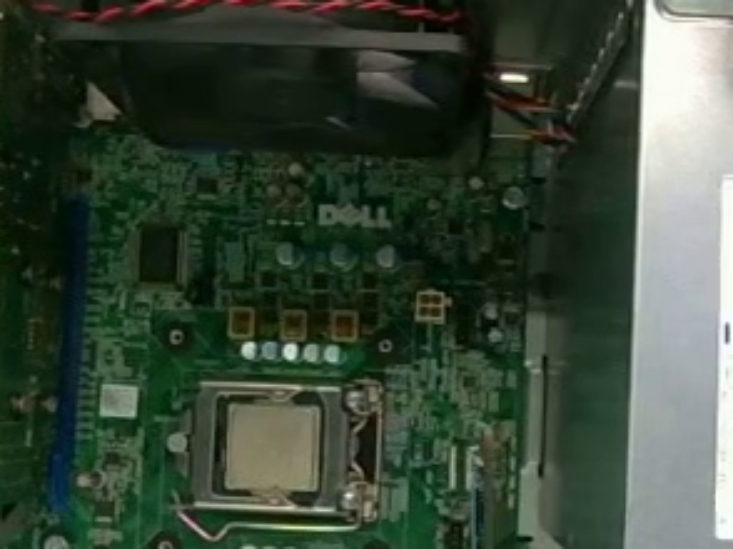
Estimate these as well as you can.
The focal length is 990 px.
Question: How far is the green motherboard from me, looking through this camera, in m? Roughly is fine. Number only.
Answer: 0.35

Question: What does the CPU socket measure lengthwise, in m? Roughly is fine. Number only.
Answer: 0.07

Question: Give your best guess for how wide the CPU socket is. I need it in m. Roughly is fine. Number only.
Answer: 0.05

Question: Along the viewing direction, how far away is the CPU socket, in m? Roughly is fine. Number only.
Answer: 0.35

